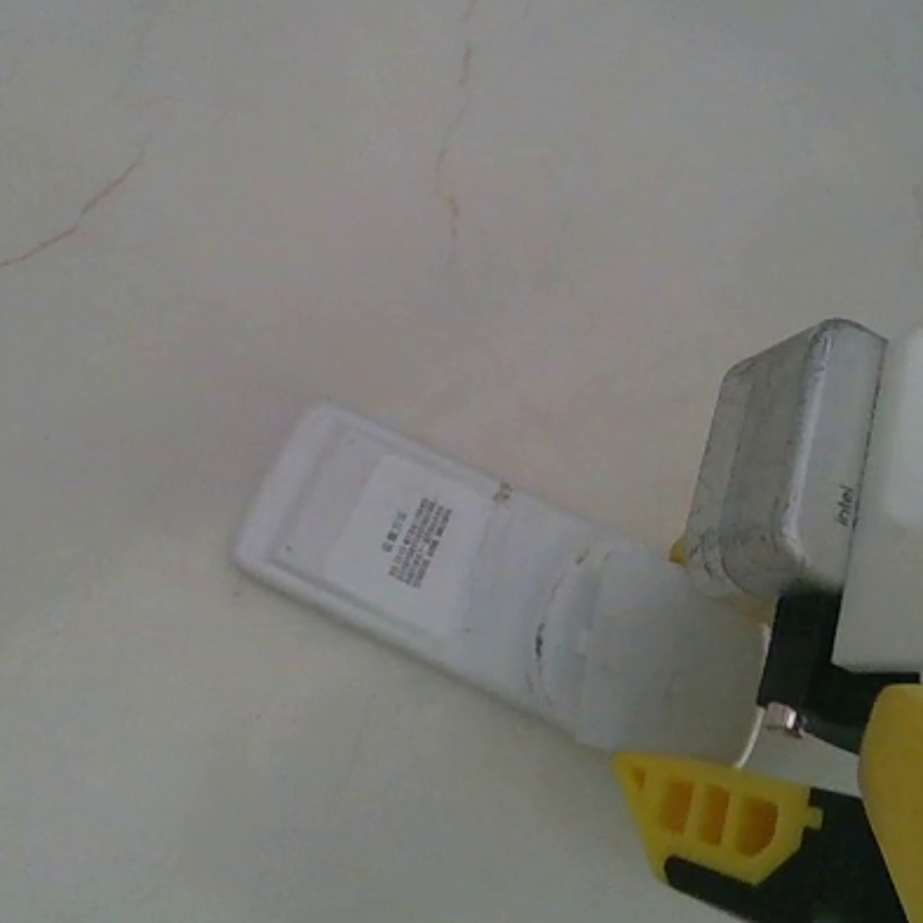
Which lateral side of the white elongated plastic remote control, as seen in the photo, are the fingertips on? Left.
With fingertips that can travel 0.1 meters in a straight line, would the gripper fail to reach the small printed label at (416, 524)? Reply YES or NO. YES.
